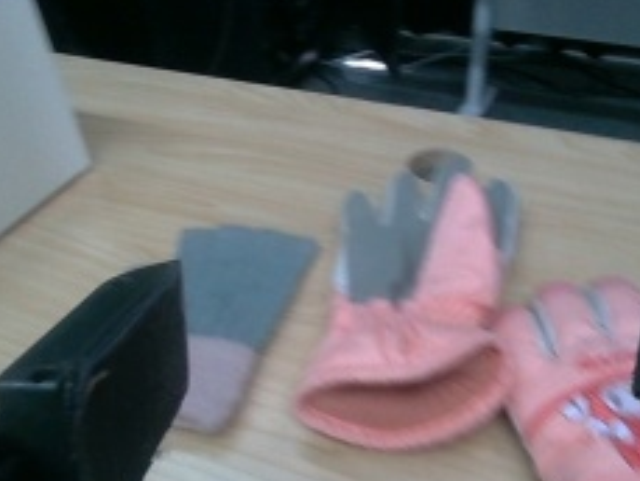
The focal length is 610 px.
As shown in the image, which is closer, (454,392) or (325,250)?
(454,392)

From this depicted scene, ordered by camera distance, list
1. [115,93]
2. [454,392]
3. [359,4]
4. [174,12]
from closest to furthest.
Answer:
[454,392], [115,93], [174,12], [359,4]

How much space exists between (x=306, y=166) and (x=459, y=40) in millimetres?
1692

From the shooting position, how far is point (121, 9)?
1596 mm

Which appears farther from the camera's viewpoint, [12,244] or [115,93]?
[115,93]

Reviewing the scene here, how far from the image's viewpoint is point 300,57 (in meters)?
1.93

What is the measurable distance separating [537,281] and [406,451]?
14.6 centimetres

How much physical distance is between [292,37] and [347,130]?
4.882 feet

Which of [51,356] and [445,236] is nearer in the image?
[51,356]

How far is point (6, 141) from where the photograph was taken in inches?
16.54

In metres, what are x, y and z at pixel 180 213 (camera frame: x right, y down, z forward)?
(-0.099, -0.019, 0.444)

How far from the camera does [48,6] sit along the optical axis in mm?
1462

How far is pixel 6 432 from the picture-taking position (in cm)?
6.3

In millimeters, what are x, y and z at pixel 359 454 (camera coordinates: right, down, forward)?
(19, 101, 282)

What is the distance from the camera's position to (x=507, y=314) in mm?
317

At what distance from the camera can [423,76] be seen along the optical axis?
1972 millimetres

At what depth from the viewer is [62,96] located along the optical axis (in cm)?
45.5

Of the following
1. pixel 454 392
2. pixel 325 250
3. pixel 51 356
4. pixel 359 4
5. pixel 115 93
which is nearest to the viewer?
pixel 51 356

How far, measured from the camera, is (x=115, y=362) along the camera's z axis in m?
0.07

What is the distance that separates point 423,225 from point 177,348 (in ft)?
0.94

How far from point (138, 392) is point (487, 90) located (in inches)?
73.26

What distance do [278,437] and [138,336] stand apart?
0.764 feet

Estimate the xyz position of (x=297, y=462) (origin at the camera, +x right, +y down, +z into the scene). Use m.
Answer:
(-0.010, 0.104, 0.281)
